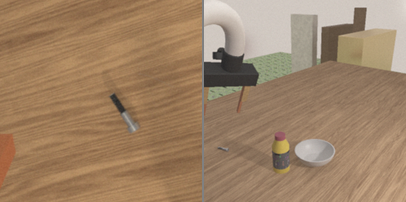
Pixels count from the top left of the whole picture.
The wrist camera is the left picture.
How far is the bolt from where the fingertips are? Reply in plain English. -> The gap from the gripper tips to the bolt is around 12.3 centimeters.
